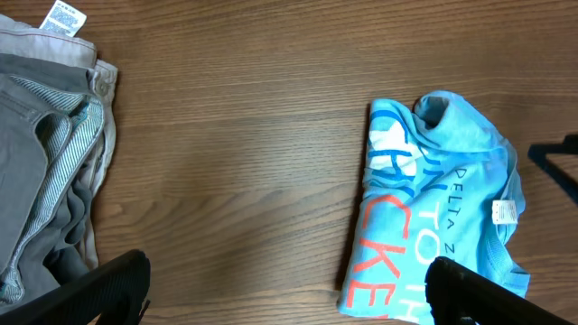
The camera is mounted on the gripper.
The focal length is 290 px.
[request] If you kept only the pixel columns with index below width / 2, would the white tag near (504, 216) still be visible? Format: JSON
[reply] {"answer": "no"}
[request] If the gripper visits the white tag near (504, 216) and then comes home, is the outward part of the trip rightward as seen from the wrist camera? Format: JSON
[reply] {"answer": "yes"}
